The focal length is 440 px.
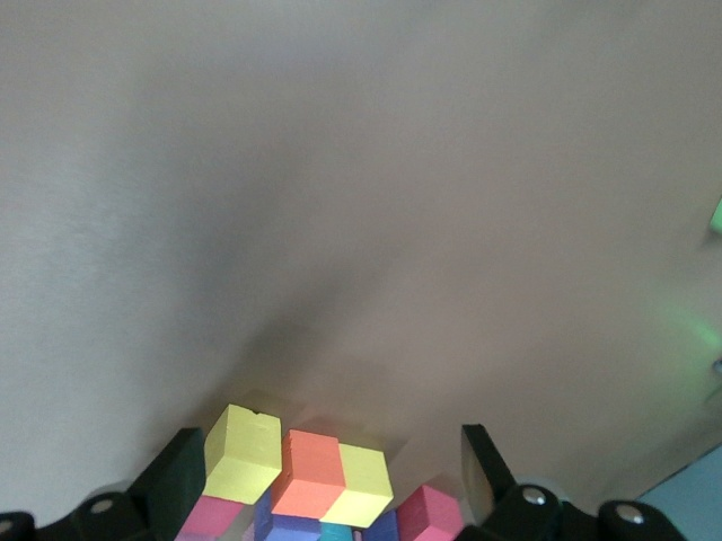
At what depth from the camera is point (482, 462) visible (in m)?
0.122

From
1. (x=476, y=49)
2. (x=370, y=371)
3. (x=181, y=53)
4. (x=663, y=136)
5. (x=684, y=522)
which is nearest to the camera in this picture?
(x=181, y=53)

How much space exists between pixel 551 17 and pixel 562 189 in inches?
5.35

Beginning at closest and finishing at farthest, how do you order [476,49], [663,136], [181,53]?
[181,53], [476,49], [663,136]

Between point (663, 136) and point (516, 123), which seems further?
point (663, 136)

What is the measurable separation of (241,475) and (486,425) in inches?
11.61

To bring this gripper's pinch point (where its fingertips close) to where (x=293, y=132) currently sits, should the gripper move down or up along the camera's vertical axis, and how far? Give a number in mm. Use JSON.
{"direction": "up", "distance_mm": 159}

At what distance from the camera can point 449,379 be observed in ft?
1.563

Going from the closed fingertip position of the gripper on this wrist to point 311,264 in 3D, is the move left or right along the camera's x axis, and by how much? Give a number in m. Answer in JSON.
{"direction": "left", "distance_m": 0.033}

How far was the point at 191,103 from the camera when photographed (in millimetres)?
288

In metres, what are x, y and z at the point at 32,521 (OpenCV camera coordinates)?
(-0.076, 0.057, 0.099)

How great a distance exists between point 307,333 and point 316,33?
24.9cm

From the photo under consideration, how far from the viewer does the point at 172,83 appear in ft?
0.919

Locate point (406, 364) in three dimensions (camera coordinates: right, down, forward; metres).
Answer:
(0.045, 0.096, 0.453)

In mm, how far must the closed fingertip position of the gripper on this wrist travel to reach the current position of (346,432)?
354

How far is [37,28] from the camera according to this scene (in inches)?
9.99

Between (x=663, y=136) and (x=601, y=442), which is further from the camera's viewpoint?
(x=601, y=442)

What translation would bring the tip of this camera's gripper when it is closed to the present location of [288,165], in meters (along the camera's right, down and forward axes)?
(-0.045, -0.139, 0.158)

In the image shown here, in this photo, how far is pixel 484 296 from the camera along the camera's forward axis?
422mm

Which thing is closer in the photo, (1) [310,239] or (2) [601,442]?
(1) [310,239]

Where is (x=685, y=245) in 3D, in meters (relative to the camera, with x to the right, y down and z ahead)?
(0.323, -0.027, 0.434)

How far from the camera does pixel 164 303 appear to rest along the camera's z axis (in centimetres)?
36.5

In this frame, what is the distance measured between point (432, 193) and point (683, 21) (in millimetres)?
217

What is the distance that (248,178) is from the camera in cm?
32.2

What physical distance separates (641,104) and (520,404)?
1.130 ft

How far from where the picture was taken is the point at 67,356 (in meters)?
0.376

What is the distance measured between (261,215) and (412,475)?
16.03 inches
